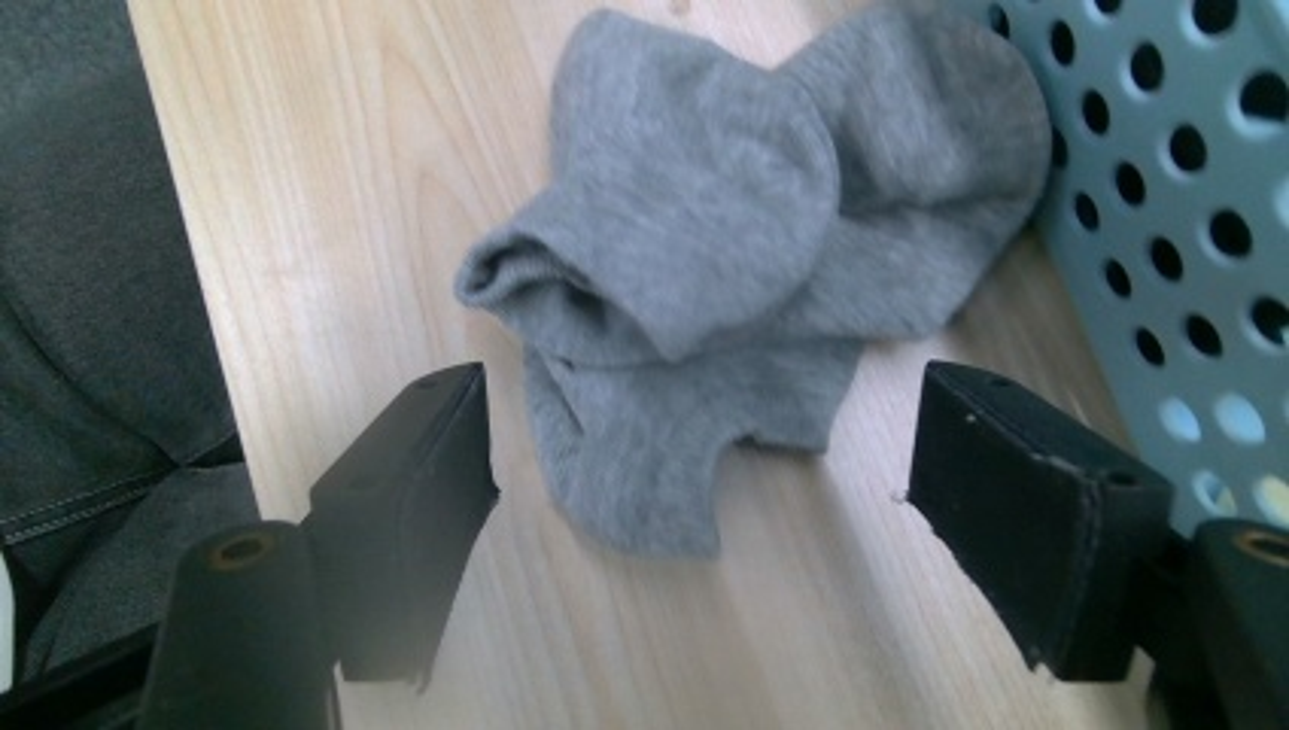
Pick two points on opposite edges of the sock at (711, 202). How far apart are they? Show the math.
True size ≈ 10.4 cm
Opposite edges: (563, 54), (860, 351)
Size in pixels = √((860 - 563)² + (351 - 54)²) = 420 px
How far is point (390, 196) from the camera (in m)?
0.18
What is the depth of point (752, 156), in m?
0.14
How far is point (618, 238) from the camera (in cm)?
13.5
